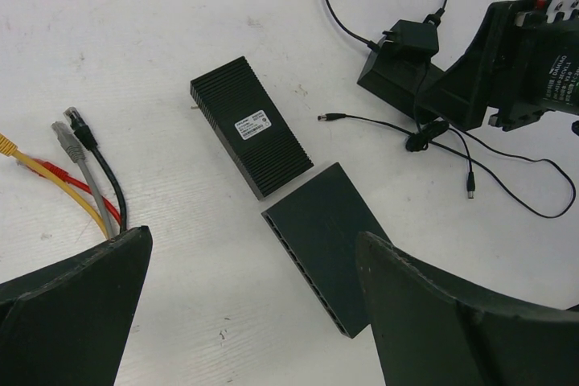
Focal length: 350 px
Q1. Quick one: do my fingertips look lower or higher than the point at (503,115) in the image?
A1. In the image, the fingertips appear lower than the point at (503,115).

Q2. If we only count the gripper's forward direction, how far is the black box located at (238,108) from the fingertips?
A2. Still 21.9 centimeters.

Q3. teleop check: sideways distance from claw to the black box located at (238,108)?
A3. My estimate is 2.4 centimeters to the left.

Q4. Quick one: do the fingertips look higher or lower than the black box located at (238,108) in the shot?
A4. In the shot, the fingertips appear lower than the black box located at (238,108).

